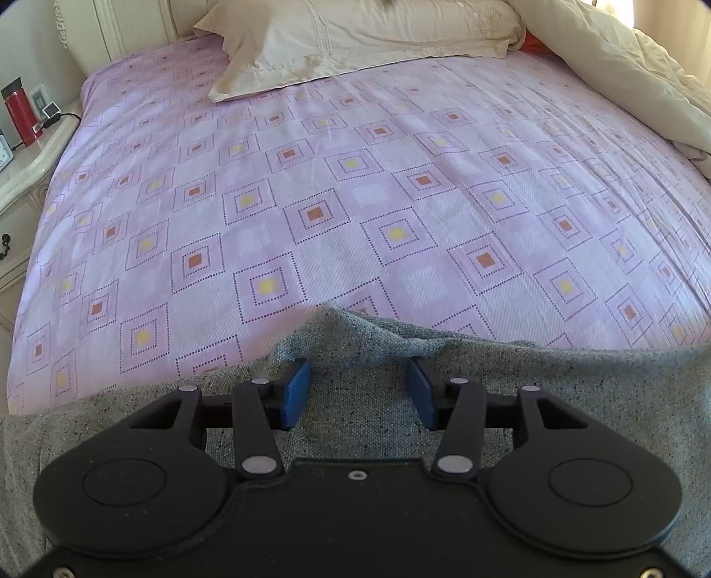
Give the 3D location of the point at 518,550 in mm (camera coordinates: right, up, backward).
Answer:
(27, -43, -37)

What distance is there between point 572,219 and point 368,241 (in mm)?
160

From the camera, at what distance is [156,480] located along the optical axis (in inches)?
1.93

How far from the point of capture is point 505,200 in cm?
21.9

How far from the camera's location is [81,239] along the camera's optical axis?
0.221m

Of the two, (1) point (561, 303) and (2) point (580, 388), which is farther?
(1) point (561, 303)

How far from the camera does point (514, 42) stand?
0.485 meters

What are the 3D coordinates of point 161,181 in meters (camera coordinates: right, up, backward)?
(-0.179, 0.099, -0.253)

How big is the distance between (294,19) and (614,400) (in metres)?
0.534

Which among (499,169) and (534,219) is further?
(499,169)

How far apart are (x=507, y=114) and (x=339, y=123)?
19.0cm

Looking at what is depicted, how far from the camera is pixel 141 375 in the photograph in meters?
0.154

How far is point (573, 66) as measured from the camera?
42.6 centimetres

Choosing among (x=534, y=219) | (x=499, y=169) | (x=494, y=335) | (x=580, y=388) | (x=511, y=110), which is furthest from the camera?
(x=511, y=110)

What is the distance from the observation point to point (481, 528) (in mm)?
44

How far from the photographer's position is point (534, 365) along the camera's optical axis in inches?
5.07

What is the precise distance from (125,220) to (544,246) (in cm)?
32.7
